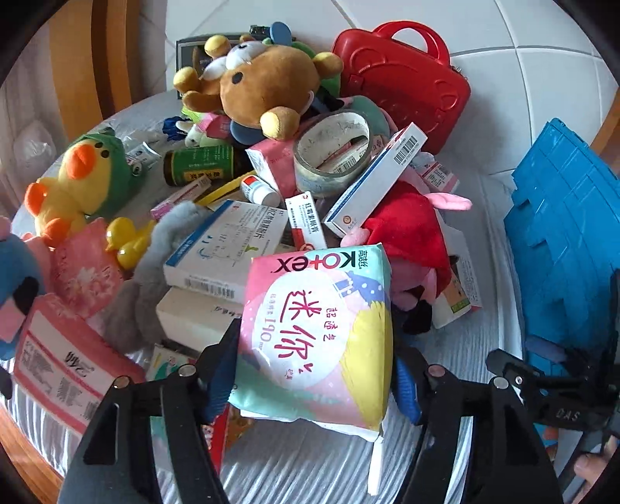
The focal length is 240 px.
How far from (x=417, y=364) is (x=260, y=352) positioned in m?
0.06

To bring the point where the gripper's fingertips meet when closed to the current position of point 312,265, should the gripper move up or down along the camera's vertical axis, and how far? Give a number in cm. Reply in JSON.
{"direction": "up", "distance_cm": 3.4}

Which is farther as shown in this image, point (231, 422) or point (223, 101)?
point (223, 101)

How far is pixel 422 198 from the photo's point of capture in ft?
0.65

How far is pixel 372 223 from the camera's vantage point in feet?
0.60

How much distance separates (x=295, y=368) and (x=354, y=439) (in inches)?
6.34

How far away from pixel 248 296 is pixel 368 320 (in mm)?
53

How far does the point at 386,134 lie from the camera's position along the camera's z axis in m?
0.29

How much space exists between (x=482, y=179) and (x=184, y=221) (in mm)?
729

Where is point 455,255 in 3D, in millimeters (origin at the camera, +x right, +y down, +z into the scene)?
(188, -10, 267)

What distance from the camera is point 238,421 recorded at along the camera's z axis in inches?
5.90

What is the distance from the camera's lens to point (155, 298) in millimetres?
148

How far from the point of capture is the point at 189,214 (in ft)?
0.58

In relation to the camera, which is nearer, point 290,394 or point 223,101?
point 290,394

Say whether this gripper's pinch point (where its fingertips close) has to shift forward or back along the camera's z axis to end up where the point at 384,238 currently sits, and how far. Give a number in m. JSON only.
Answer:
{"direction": "forward", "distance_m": 0.039}

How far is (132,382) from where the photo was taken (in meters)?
0.06

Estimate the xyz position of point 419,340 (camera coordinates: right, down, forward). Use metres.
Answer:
(0.124, 0.088, 0.239)

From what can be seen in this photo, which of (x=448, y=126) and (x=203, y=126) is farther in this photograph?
(x=448, y=126)

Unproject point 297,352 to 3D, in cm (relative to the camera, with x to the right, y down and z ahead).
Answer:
(-0.5, 3.4, 8.5)

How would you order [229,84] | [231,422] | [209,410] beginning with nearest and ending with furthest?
1. [209,410]
2. [231,422]
3. [229,84]

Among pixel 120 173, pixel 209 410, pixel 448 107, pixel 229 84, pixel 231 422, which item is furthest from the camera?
pixel 448 107

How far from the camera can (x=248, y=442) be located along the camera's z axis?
0.16 metres

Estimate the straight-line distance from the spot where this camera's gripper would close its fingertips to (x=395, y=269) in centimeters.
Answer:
8.3

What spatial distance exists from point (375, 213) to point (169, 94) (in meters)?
0.70

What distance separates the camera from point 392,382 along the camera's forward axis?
0.276 feet

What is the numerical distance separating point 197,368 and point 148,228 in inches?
6.86

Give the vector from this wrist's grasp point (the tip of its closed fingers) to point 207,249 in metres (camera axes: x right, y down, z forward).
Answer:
(-0.073, -0.045, 0.030)
